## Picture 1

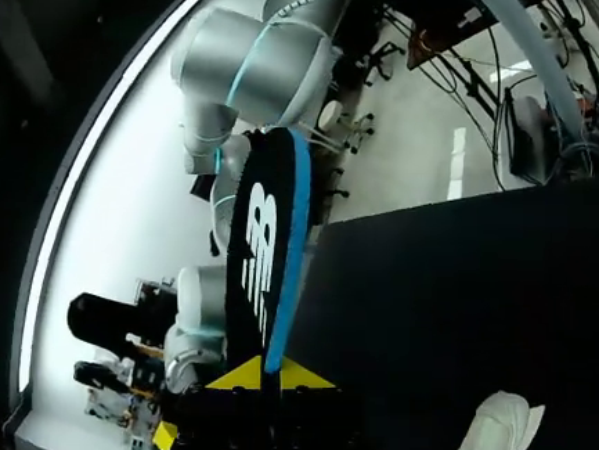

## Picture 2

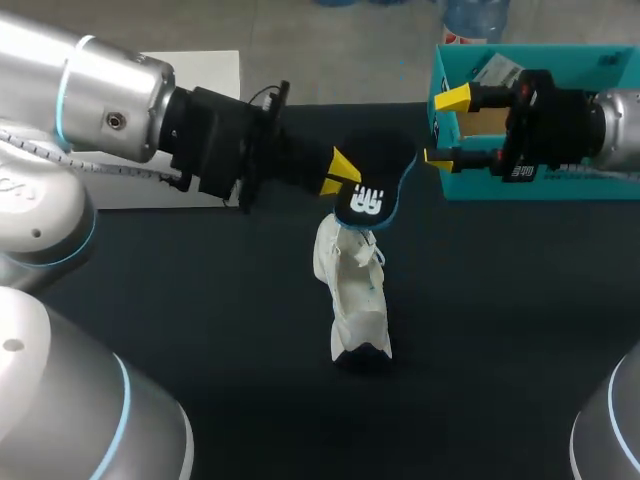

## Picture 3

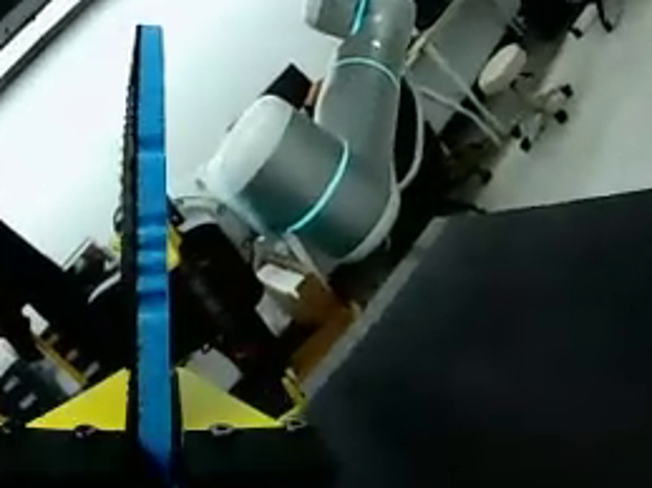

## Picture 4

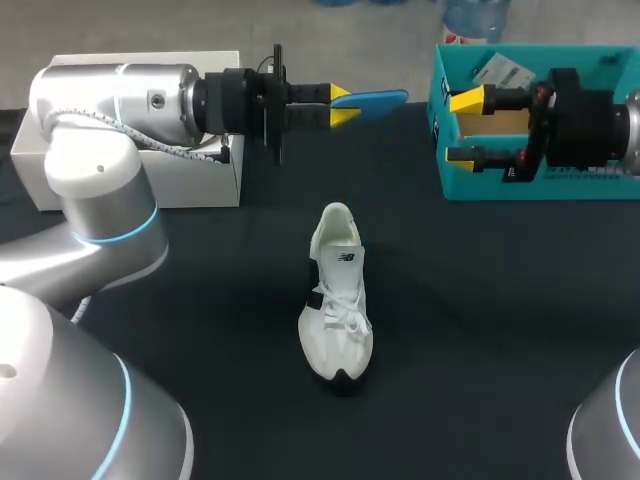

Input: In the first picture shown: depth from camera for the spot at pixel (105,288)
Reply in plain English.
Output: Maybe 2.6 m.
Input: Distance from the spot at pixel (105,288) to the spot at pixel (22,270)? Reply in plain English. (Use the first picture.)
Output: About 1.0 m apart.
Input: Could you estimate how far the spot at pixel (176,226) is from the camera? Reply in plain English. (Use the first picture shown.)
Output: Approximately 3.0 m.
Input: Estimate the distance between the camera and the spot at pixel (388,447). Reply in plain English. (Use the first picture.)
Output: It's roughly 0.4 m from the lens.
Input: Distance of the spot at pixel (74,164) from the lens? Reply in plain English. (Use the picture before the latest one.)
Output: It's 2.9 m away.
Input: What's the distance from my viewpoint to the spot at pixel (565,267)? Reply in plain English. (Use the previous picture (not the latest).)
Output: Close to 0.7 m.
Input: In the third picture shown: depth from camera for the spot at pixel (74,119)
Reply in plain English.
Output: About 2.9 m.
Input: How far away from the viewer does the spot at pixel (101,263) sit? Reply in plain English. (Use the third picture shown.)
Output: Its depth is about 2.6 m.
